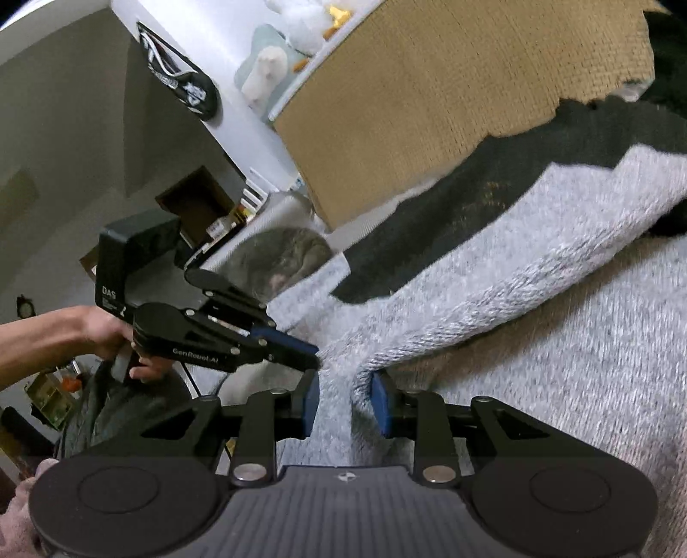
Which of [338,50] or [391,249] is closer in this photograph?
[391,249]

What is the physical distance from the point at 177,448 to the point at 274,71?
108.5 cm

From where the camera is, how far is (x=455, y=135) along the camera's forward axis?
22.70 inches

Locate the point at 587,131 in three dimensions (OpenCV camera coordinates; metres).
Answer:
(0.302, -0.210, 0.267)

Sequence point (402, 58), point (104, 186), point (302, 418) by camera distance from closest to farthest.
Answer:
1. point (302, 418)
2. point (402, 58)
3. point (104, 186)

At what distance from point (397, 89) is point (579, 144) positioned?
0.461 meters

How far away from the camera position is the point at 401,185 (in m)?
0.751

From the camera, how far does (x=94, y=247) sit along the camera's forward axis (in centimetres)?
315.9

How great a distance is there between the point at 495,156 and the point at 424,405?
49.3cm

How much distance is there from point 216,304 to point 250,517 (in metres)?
0.279

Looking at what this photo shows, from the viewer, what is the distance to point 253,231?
0.868 m

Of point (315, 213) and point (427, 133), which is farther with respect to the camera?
point (315, 213)

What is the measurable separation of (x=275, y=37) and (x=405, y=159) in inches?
25.65

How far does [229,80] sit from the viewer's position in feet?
3.136

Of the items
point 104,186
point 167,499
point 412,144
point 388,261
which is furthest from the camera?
point 104,186

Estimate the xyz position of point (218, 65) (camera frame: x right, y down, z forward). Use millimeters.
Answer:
(-487, -923, 927)

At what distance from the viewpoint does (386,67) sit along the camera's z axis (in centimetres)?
57.1

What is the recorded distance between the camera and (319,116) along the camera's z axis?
78.5cm

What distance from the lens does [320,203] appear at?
995 mm

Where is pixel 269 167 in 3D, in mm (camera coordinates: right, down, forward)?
(-277, -508, 1116)

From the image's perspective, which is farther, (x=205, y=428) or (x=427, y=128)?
(x=427, y=128)

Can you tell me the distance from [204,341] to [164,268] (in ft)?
0.300

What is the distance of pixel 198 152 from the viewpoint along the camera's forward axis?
3730 mm
